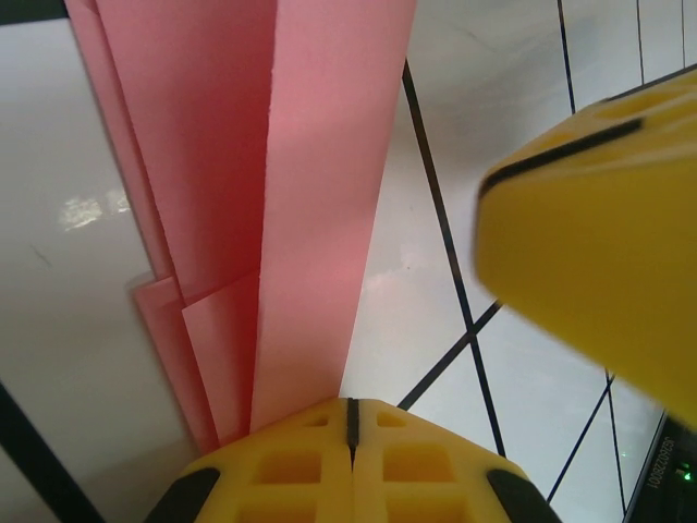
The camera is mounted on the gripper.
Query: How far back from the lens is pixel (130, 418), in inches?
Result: 2.7 inches.
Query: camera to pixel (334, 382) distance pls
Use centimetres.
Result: 9.1 centimetres.
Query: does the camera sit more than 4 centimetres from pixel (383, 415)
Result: Yes.
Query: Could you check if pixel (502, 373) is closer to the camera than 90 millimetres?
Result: No.
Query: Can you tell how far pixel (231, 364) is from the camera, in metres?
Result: 0.079 metres.
